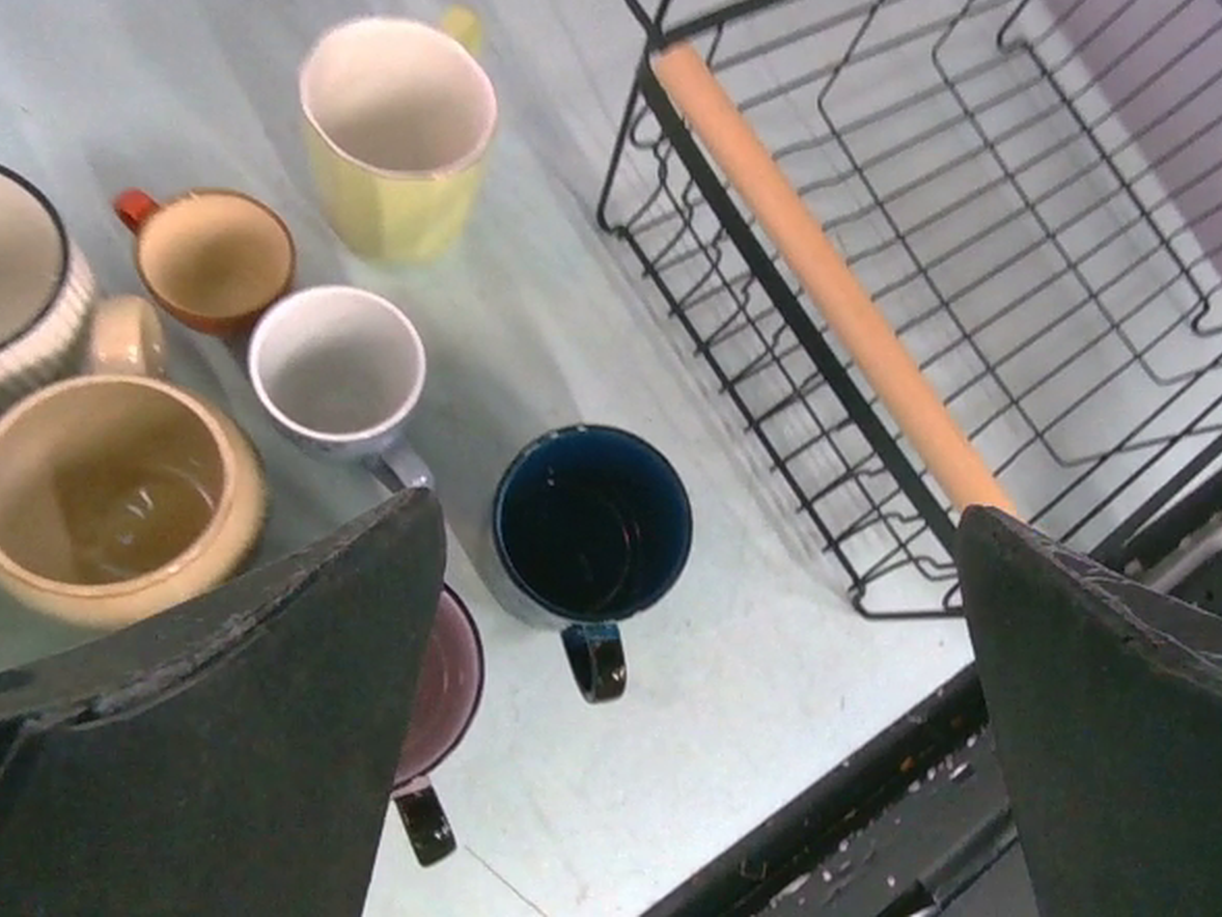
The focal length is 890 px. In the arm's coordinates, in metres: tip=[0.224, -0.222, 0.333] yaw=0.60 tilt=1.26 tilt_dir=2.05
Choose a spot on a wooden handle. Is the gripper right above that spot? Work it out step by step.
Wooden handle: pixel (905, 393)
Where the gripper would land: (473, 676)
Gap right in the image ≈ 0.124 m
Gap up in the image ≈ 0.088 m
Image right, in the arm's axes = (cos(yaw), sin(yaw)) = (cos(0.60), sin(0.60)) = (0.825, 0.565)
Image up, in the arm's axes = (-sin(yaw), cos(yaw)) = (-0.565, 0.825)
Move = gap right × image right + gap up × image up = 0.124 × (0.825, 0.565) + 0.088 × (-0.565, 0.825) = (0.053, 0.143) m
New position = tip + move = (0.224, -0.222) + (0.053, 0.143) = (0.277, -0.079) m
Distance to move = √(0.053² + 0.143²) = 0.153 m
Lined up (within 0.02 m)? 0.153 ≥ 0.02, so no
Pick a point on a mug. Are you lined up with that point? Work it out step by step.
Mug: pixel (594, 523)
Where the gripper would land: (473, 676)
Gap right in the image ≈ 0.052 m
Gap up in the image ≈ 0.074 m
Image right, in the arm's axes = (cos(yaw), sin(yaw)) = (cos(0.60), sin(0.60)) = (0.825, 0.565)
Image up, in the arm's axes = (-sin(yaw), cos(yaw)) = (-0.565, 0.825)
Move = gap right × image right + gap up × image up = 0.052 × (0.825, 0.565) + 0.074 × (-0.565, 0.825) = (0.001, 0.090) m
New position = tip + move = (0.224, -0.222) + (0.001, 0.090) = (0.225, -0.132) m
Distance to move = √(0.001² + 0.090²) = 0.090 m
Lined up (within 0.02 m)? 0.090 ≥ 0.02, so no
